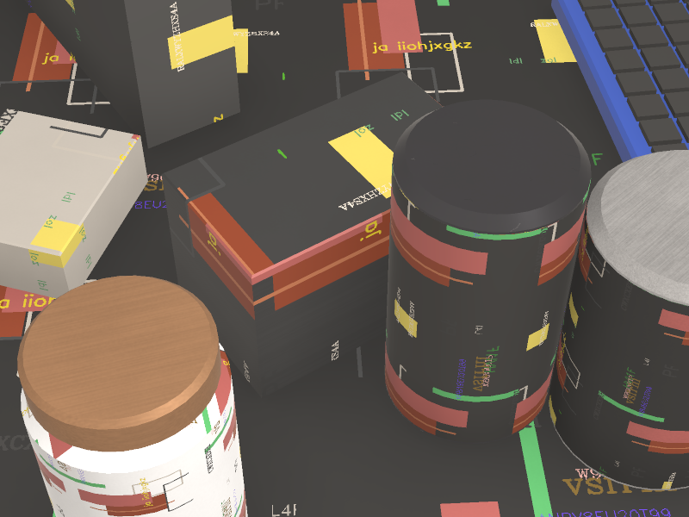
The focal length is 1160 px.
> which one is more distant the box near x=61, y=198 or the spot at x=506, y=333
The box near x=61, y=198.
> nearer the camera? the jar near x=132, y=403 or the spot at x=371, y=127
The jar near x=132, y=403.
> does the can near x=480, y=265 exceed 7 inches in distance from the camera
Yes.
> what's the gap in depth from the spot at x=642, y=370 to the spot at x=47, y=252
3.7 inches.
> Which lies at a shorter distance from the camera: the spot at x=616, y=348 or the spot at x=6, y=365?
The spot at x=616, y=348.
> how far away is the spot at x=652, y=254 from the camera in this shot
14.5 inches.
